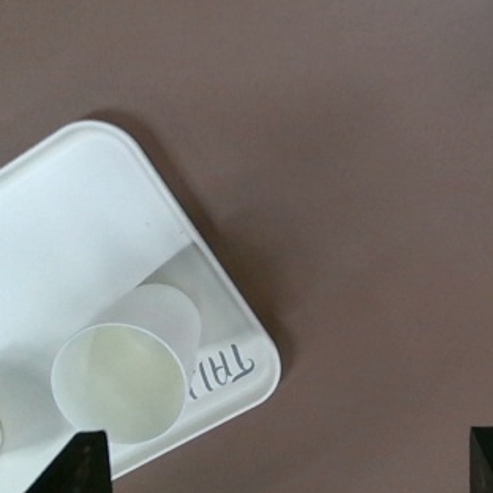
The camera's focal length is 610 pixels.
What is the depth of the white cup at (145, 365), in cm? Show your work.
Actual size ≈ 7.2 cm
Endpoints: (65, 343), (190, 377)
Apparent size = √((190 − 65)² + (377 − 343)²) = 130 px
Distance = focal length × actual size / apparent size = 610 × 7.2 / 130 = 33.8 cm
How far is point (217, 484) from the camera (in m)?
0.45
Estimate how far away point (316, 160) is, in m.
0.38
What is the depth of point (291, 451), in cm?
44.1
